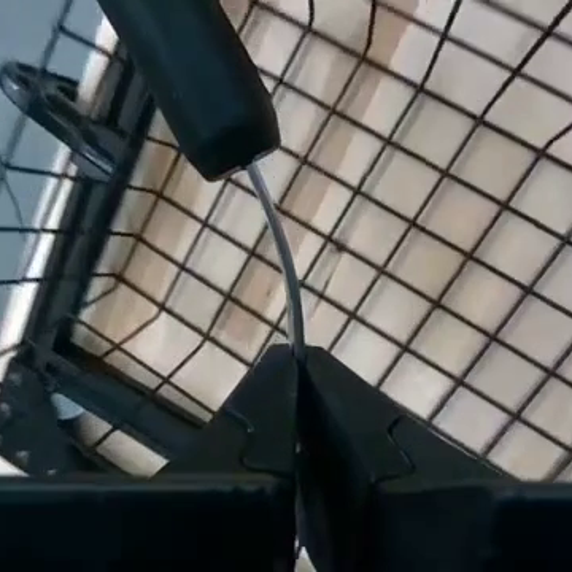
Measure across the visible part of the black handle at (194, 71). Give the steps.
Physical size ≈ 1.7 cm
Endpoints: (152, 95), (241, 45)
Apparent size = √((241 − 152)² + (95 − 45)²) = 102 px
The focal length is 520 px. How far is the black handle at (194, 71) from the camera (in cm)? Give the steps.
Distance from the camera = focal length × physical size / apparent size = 520 × 1.7 / 102 = 8.7 cm
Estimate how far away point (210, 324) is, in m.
0.273
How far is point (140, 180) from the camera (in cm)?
27.1
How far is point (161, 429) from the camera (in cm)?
28.0
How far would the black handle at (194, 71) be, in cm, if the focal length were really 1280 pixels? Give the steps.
Distance from the camera = focal length × physical size / apparent size = 1280 × 1.7 / 102 = 21.3 cm
